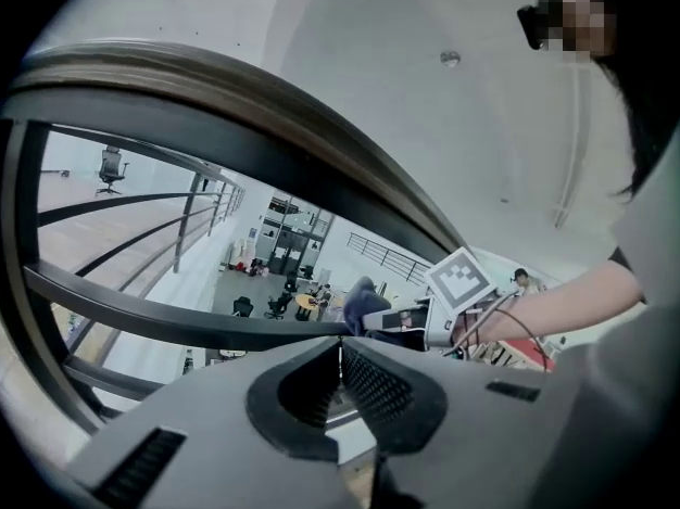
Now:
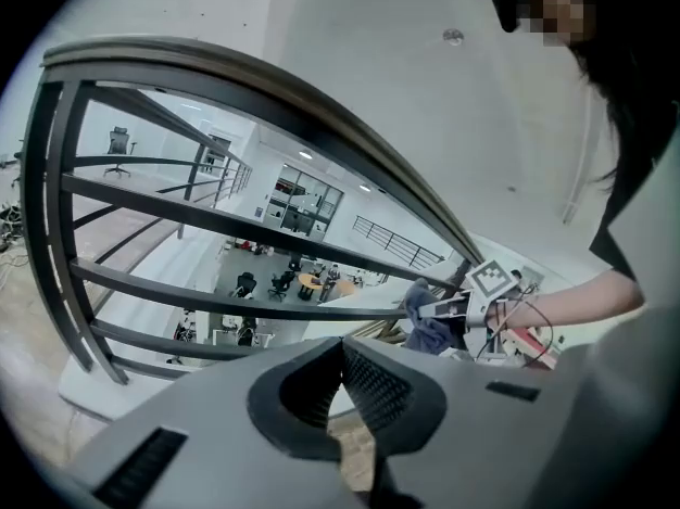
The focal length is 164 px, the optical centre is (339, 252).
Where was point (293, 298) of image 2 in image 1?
[291, 320]
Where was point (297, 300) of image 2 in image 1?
[294, 321]
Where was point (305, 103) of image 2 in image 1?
[381, 181]
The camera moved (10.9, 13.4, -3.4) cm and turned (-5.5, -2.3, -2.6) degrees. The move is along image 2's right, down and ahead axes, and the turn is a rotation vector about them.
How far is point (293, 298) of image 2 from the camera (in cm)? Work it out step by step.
Same point in image 1: (291, 320)
Lens distortion: small
Without the rotation = (291, 320) rotated by (5.5, 2.3, 2.6) degrees = (297, 300)
Shift in x = 297 - 293 = 4 px, too small to triangulate
Estimated depth ≈ 603.8 cm
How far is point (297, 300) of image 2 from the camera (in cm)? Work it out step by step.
Same point in image 1: (294, 321)
Lens distortion: small
Without the rotation = (294, 321) rotated by (5.5, 2.3, 2.6) degrees = (300, 301)
Shift in x = 300 - 297 = 3 px, too small to triangulate
Estimated depth ≈ 605.4 cm
